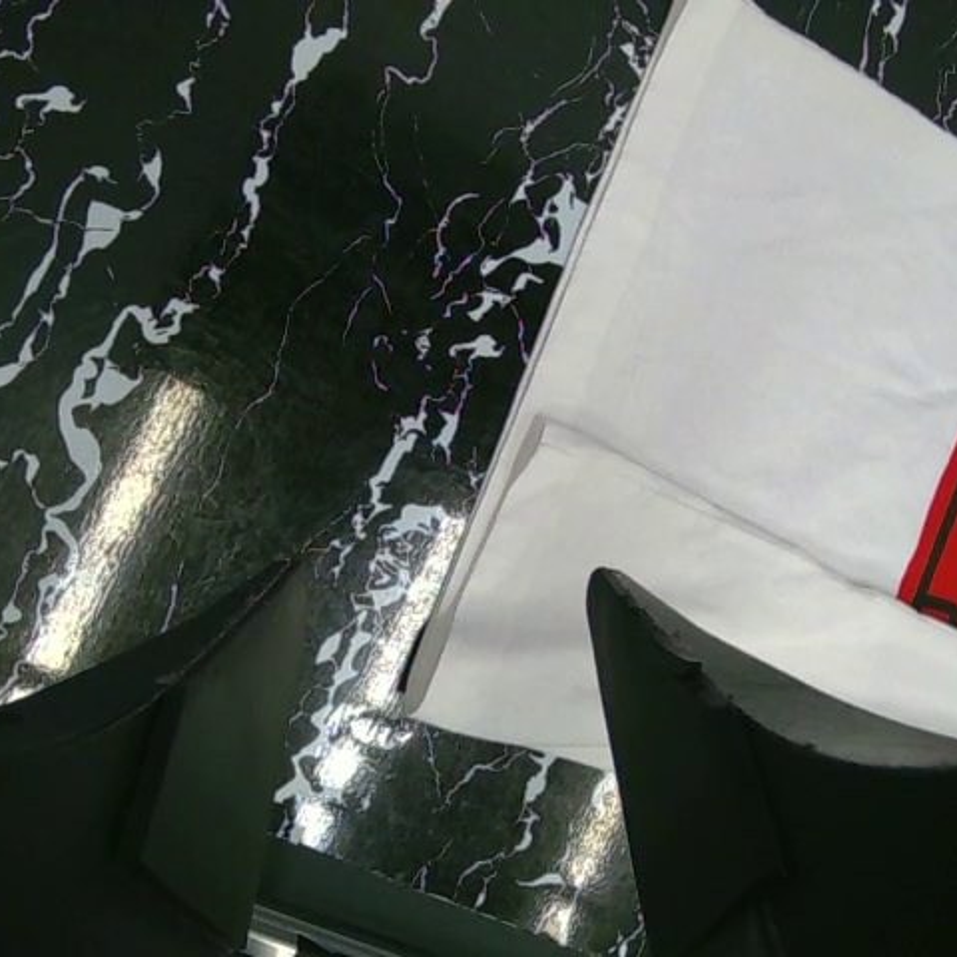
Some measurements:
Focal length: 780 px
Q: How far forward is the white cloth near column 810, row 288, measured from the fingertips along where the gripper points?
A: 8.9 inches.
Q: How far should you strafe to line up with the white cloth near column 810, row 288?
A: Right: 6.6 inches.
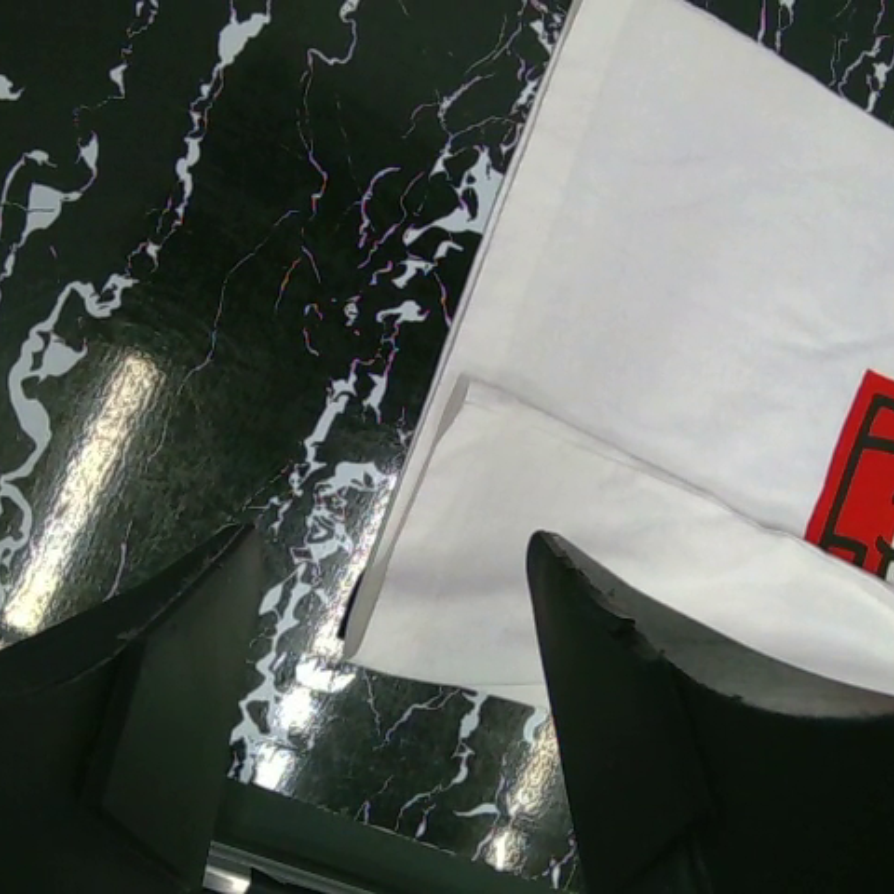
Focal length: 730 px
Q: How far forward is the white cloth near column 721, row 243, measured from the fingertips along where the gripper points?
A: 9.2 inches.
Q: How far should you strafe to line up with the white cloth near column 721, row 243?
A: Right: 6.3 inches.
